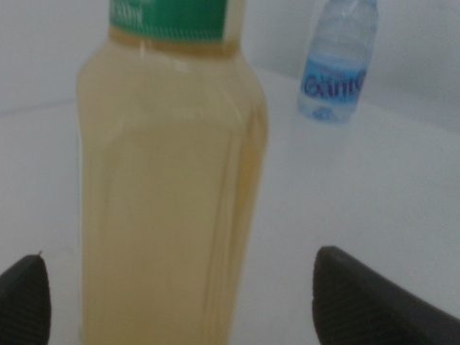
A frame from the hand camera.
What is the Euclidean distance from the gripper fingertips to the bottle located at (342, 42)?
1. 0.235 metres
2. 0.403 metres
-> 2
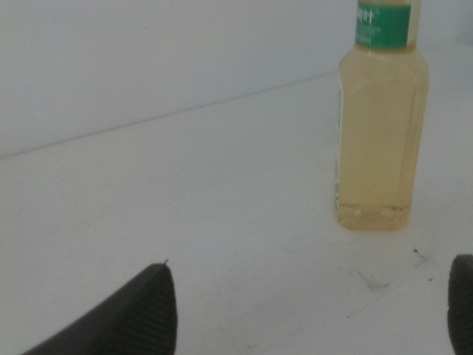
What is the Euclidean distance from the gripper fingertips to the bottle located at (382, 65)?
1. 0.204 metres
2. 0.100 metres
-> 1
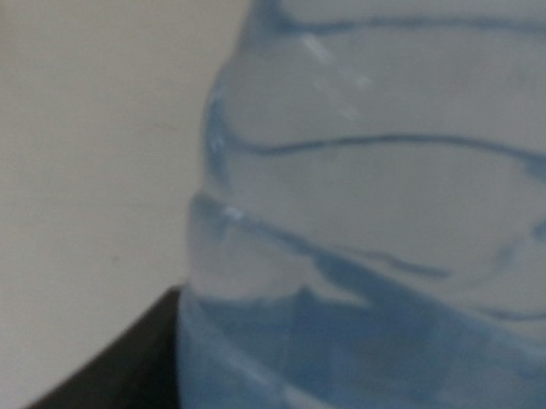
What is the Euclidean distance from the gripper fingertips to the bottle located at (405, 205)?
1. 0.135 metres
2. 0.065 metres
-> 1
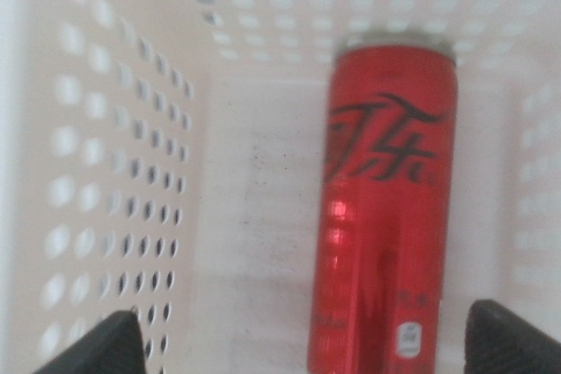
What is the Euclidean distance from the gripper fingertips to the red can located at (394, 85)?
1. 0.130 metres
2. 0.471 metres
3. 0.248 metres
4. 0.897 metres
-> 1
